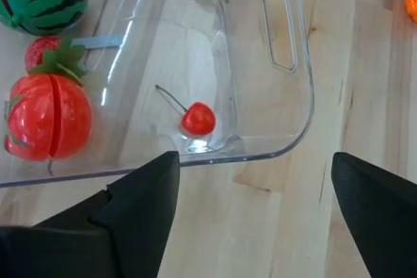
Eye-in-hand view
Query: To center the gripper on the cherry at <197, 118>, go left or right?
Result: The cherry at <197, 118>? left.
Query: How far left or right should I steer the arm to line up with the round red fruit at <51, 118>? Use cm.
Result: From here, 11.2 cm left.
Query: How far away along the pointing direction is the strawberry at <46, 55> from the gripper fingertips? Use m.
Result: The strawberry at <46, 55> is 0.098 m ahead.
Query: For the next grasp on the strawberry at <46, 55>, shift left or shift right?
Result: Left.
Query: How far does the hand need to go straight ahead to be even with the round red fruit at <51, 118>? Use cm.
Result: Around 6.4 cm to go.
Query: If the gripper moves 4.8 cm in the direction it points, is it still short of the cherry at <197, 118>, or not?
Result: Yes.
